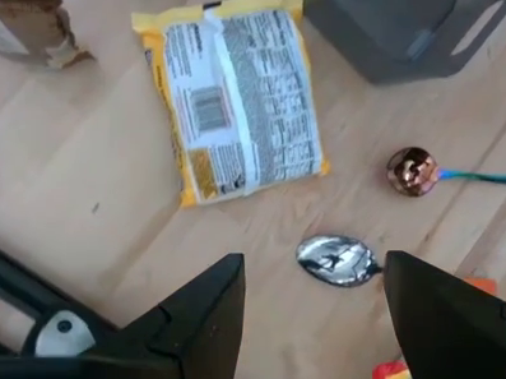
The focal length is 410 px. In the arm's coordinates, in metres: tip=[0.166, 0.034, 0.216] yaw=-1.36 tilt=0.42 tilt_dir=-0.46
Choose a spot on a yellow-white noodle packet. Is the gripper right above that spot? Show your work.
Yellow-white noodle packet: at (232, 93)
Going straight down, the gripper lands at: (211, 211)
Offset right in the picture ~ 0.010 m
Offset up in the picture ~ 0.084 m
Picture right, in the arm's axes = (cos(yaw), sin(yaw)) = (cos(-1.36), sin(-1.36)) = (0.209, -0.978)
Picture up, in the arm's axes = (-sin(yaw), cos(yaw)) = (0.978, 0.209)
Move = offset right * picture right + offset up * picture up = 0.010 * (0.209, -0.978) + 0.084 * (0.978, 0.209) = (0.084, 0.008) m
Target = tip + move = (0.166, 0.034) + (0.084, 0.008) = (0.250, 0.042) m
Length of the move = sqrt(0.084**2 + 0.008**2) = 0.084 m
Lined up (within 0.02 m)? 0.084 >= 0.02, so no
